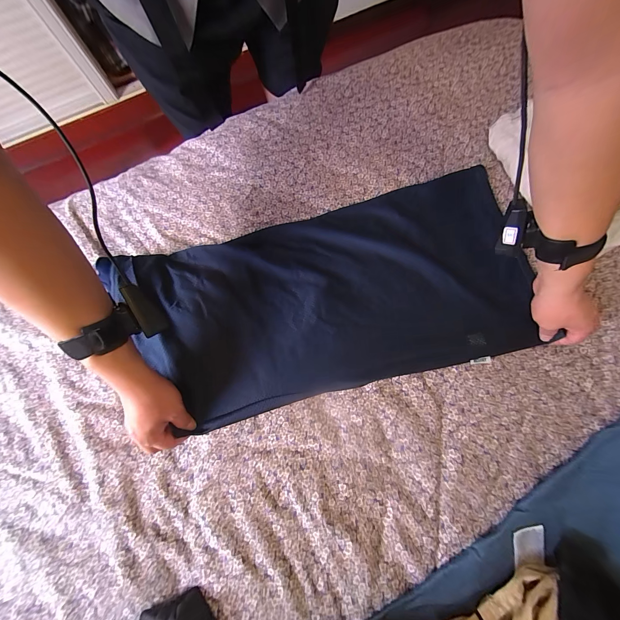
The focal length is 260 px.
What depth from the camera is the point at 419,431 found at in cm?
39.6

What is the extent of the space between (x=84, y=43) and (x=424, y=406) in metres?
1.550

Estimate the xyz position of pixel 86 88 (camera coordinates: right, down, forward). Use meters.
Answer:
(-0.830, -0.822, 0.979)

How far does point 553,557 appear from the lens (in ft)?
1.152

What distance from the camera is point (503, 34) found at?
56.0 cm

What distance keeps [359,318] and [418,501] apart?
10.92 inches

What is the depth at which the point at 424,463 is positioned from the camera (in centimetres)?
38.9

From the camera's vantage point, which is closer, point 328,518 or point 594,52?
point 594,52

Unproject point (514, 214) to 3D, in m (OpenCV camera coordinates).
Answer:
(0.257, -0.119, 0.331)

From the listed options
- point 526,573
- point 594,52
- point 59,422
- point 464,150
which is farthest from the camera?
point 464,150

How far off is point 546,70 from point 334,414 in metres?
0.431

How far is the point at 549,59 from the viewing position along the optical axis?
0.673 ft

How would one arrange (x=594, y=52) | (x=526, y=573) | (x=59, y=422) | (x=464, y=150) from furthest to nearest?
(x=464, y=150) → (x=59, y=422) → (x=526, y=573) → (x=594, y=52)

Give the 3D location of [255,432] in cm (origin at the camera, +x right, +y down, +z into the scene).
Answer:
(-8.2, 18.4, 39.5)

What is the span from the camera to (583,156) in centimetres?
23.5

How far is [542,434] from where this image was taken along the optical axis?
394 millimetres

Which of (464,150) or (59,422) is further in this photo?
(464,150)

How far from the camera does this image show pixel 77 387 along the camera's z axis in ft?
1.341

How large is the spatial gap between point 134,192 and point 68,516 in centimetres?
51.9

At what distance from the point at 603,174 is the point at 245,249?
1.404 ft

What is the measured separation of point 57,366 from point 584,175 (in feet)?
2.334

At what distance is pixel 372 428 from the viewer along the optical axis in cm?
40.1
